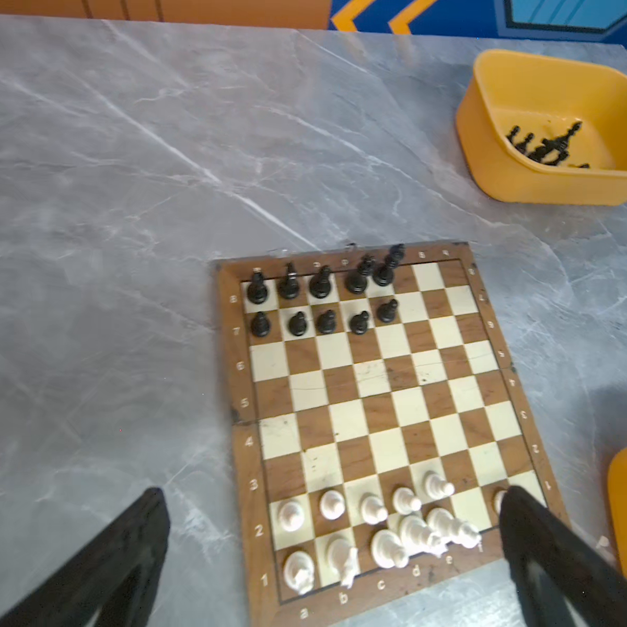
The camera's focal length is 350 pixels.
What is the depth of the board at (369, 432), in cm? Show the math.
True size: about 24.0 cm
Opposite edges: (233, 447), (532, 416)
Size in the image = sqrt((532 - 233)^2 + (447 - 416)^2) = 301 px
Depth = focal length * true size / size in the image = 350 * 24.0 / 301 = 27.9 cm
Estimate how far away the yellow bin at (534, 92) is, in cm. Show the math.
True size: about 17.6 cm
Opposite edges: (566, 203), (574, 60)
Size in the image = sqrt((574 - 566)^2 + (203 - 60)^2) = 143 px
Depth = focal length * true size / size in the image = 350 * 17.6 / 143 = 43.1 cm
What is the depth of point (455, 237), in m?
0.370
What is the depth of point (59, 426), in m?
0.237
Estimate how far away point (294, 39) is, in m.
0.433
